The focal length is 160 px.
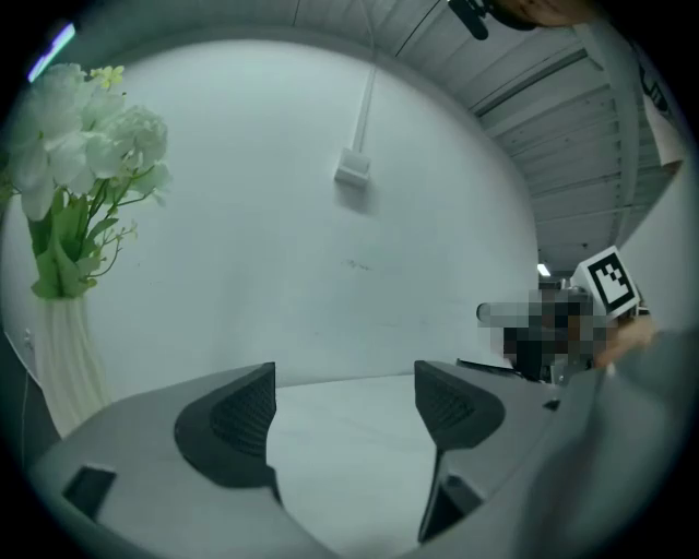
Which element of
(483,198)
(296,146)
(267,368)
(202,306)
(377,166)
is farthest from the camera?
(483,198)

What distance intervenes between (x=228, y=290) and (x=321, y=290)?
0.22m

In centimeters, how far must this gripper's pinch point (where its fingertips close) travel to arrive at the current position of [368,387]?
37.2

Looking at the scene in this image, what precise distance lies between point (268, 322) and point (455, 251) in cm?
67.5

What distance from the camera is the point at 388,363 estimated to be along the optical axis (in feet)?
1.52

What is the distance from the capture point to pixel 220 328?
32.4 centimetres

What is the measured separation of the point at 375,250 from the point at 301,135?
408 mm

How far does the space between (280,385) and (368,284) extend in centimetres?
35.6

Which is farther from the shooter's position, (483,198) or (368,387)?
(483,198)

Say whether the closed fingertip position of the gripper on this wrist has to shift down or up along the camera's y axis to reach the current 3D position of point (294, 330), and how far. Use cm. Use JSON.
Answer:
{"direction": "down", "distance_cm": 6.5}

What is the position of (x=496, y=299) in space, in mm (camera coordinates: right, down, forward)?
(775, 96, 689)

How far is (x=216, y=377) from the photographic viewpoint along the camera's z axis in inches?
2.18

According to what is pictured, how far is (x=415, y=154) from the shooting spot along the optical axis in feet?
1.70

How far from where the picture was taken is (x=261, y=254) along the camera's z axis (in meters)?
0.36

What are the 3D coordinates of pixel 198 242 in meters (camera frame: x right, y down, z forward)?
(-0.355, -0.092, 0.307)

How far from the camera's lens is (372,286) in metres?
0.45

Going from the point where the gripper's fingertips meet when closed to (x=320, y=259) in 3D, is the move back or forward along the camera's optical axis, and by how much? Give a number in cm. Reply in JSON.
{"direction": "forward", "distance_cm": 29.2}

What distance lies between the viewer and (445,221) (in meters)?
0.55

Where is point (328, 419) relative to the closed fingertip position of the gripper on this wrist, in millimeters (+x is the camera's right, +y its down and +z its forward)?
(-47, 221, 159)

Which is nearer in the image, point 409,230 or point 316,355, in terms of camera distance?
point 316,355

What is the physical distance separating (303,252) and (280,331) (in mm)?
198

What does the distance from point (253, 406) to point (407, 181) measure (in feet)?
2.11

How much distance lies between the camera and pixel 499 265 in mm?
707

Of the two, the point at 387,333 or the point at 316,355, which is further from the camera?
the point at 387,333

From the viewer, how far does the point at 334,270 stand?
41.3cm

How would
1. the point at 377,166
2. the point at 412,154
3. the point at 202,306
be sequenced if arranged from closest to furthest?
the point at 202,306 → the point at 377,166 → the point at 412,154

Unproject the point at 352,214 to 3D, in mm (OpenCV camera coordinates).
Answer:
(12, -183, 430)
